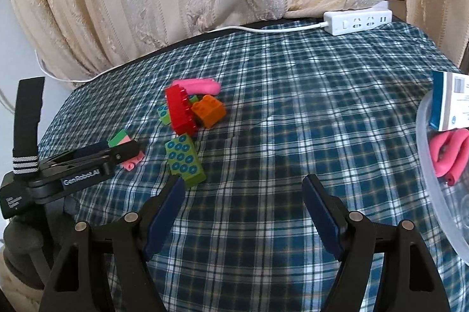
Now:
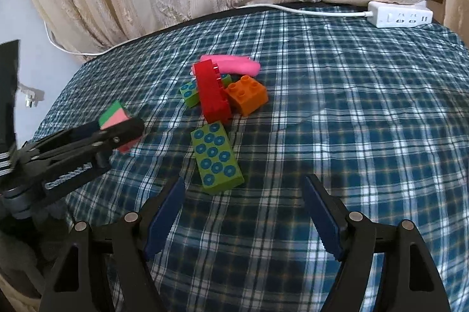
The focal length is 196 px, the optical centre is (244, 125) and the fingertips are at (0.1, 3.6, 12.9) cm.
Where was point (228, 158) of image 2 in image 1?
[192, 160]
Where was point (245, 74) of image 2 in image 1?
[208, 93]
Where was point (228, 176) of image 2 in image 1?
[192, 174]
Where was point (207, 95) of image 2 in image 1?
[176, 114]
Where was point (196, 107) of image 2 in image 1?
[170, 124]
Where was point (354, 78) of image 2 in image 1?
[302, 86]
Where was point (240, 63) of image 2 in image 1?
[204, 85]
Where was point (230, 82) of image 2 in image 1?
[195, 101]
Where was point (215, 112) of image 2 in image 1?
[183, 126]
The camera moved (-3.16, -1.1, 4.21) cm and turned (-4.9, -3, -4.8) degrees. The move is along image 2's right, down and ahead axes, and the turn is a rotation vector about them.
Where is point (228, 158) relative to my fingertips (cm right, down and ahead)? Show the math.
Same point in image 1: (192, 160)
Lens distortion: too large to triangulate
Estimated depth ≈ 14.9 cm
Right of the camera = (x - centre x) × depth / focal length = (228 - 244) × 14.9 / 196 = -1.2 cm
Down from the camera = (y - centre y) × depth / focal length = (158 - 125) × 14.9 / 196 = 2.5 cm
From the fingertips = (right, down, depth) - fingertips = (-1.2, 2.5, 14.9) - (0.1, 3.6, 12.9) = (-1.3, -1.1, 2.0) cm
Would the fingertips close on that exact spot? no
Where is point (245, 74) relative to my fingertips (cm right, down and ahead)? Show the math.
Same point in image 1: (208, 93)
Lens distortion: small
With the camera's turn undone = (208, 93) rotated by (4.9, 3, 4.8) degrees = (221, 73)
Shift in x = 221 - 245 = -24 px
Pixels from centre = 221 - 244 = -23 px
Depth = (focal length × move right - pixels from centre × move ahead) / shift = (196 × (-3.16) - (-23) × 4.21) / (-24) = (-619.36 - (-96.83)) / (-24) = -522.53 / (-24) = 21.8 cm
Right of the camera ≈ 0.1 cm
Down from the camera ≈ -5.9 cm
From the fingertips = (right, down, depth) - fingertips = (0.1, -5.9, 21.8) - (0.1, 3.6, 12.9) = (0.0, -9.5, 8.9) cm
Would the fingertips close on that exact spot? no
